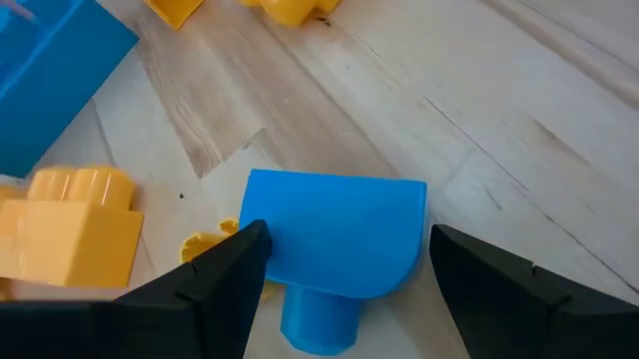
The lateral correction needed for the yellow block at (70, 227) is to the left.
To be in line with the blue block at (63, 51), the fingertips should slide 17 centimetres left.
The forward offset of the yellow block at (70, 227) from the gripper's fingertips along the approach axis is 3 centimetres.
From the look of it, the blue block at (63, 51) is 20 centimetres from the camera.
